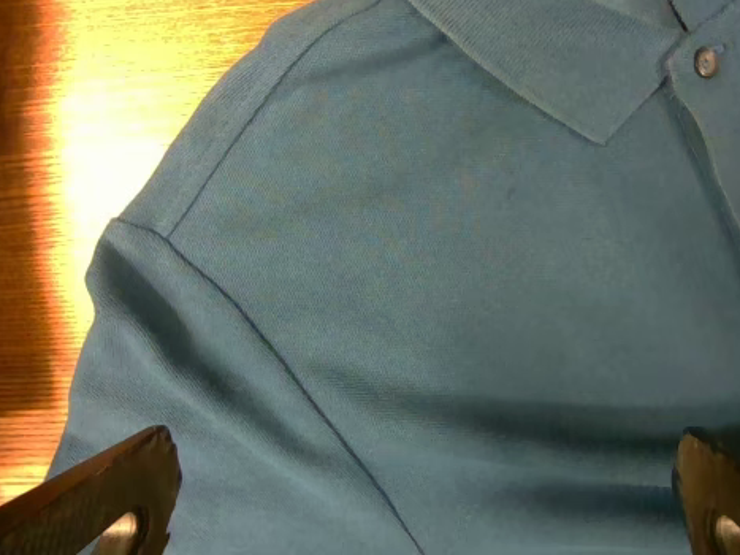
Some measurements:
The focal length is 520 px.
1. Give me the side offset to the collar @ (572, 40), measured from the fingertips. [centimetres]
5.7 cm right.
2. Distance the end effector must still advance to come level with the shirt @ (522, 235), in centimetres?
That'd be 12.1 cm.
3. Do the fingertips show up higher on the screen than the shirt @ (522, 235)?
No.
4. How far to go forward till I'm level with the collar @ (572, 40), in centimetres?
It's 15.1 cm.
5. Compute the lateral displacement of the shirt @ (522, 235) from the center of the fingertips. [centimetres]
It's 3.7 cm right.
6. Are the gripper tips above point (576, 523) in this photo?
Yes.
